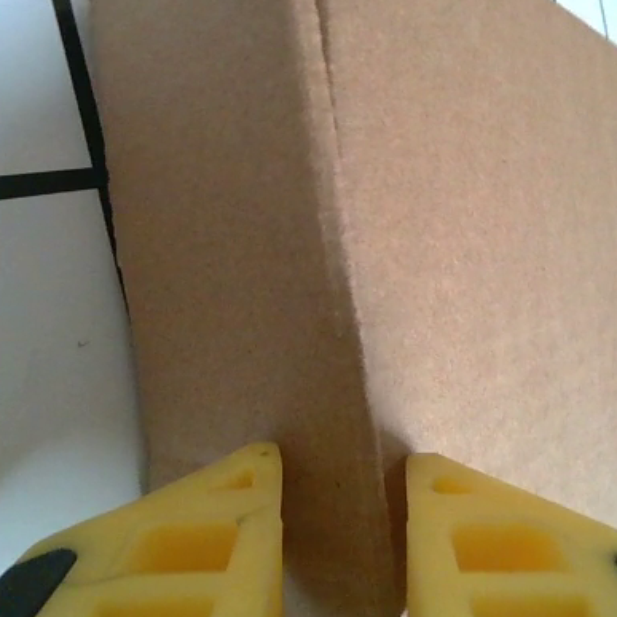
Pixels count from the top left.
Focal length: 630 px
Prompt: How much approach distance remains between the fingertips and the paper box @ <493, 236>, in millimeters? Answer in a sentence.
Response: Projected onto the approach axis, the distance from the fingertips to the paper box @ <493, 236> comes to 42mm.

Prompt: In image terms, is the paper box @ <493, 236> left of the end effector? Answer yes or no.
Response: No.

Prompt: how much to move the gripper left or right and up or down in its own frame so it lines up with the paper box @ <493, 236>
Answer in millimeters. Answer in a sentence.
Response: The in-plane displacement from the gripper axis to the paper box @ <493, 236> amounts to 30mm right and 21mm up.

